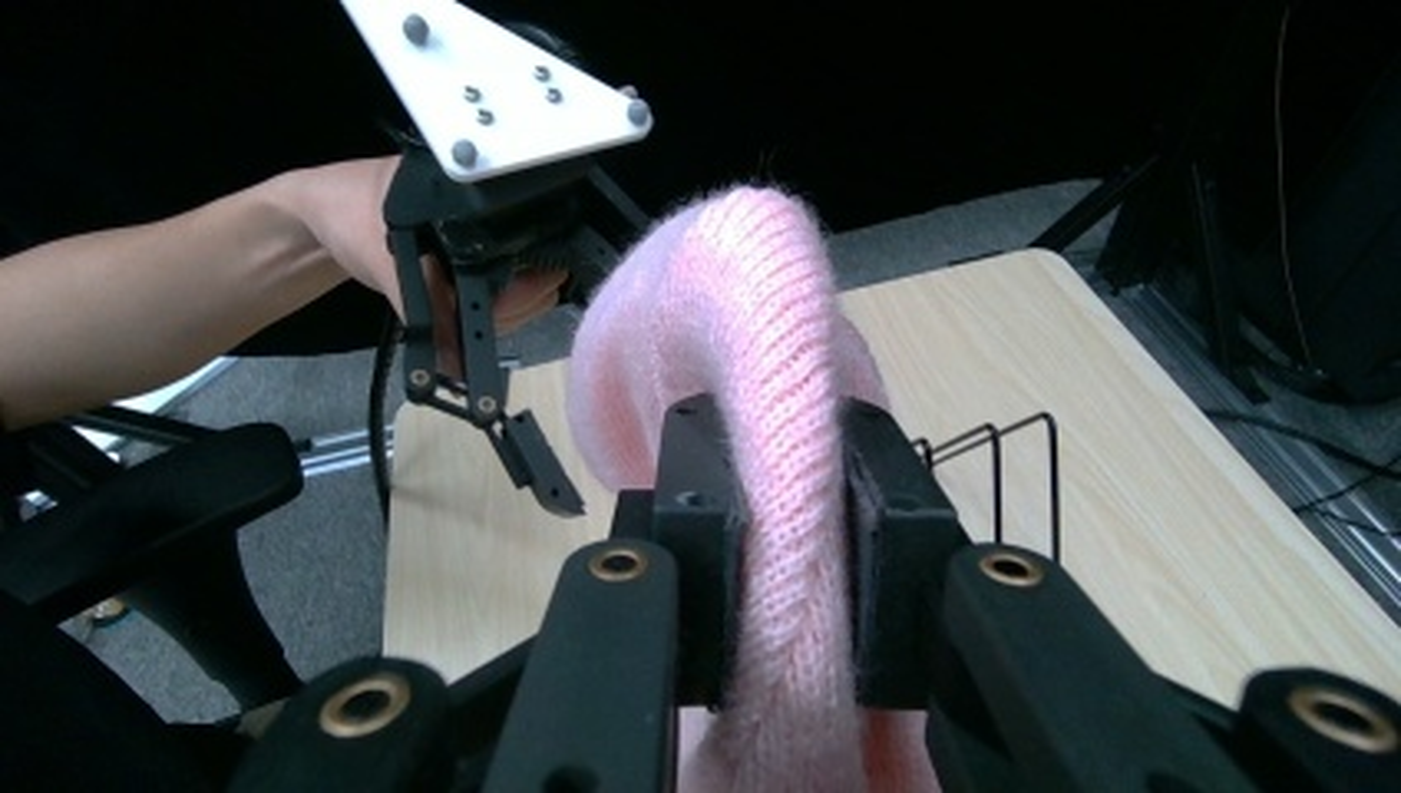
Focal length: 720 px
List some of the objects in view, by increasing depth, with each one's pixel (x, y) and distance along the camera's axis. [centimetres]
1. black office chair: [156, 533], 48.3 cm
2. black wire rack: [986, 434], 52.9 cm

